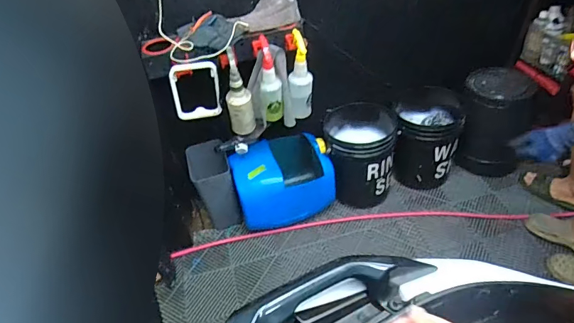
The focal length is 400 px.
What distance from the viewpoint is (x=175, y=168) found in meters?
1.54

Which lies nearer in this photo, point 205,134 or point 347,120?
point 205,134

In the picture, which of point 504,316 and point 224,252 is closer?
point 504,316

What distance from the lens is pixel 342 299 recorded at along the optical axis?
631 mm

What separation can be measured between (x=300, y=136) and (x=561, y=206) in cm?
110.8

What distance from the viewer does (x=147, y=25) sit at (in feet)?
4.19

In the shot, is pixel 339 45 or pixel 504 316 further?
pixel 339 45

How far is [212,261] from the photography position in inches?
63.08

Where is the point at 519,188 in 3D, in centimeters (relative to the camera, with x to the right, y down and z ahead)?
(101.4, 11.6, 174.9)

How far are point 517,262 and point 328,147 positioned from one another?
0.81 metres

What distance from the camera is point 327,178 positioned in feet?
5.28

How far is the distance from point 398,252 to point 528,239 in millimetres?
490

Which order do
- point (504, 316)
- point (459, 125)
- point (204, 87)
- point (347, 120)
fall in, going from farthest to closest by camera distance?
point (347, 120) > point (459, 125) > point (204, 87) > point (504, 316)

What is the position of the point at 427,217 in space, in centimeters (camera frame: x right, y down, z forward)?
(58.5, 23.2, 167.3)

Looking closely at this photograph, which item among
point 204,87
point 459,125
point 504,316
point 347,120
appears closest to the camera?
point 504,316

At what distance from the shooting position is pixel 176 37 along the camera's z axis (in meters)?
1.29

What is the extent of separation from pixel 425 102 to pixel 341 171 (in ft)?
1.70

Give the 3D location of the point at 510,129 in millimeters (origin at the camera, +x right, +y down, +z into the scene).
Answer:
(942, -136, 1692)

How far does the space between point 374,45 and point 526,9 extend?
62.9 centimetres

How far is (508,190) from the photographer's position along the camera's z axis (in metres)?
1.74

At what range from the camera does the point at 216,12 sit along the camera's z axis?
4.334 feet

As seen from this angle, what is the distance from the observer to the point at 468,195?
171.5cm

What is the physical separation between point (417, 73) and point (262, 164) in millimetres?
783
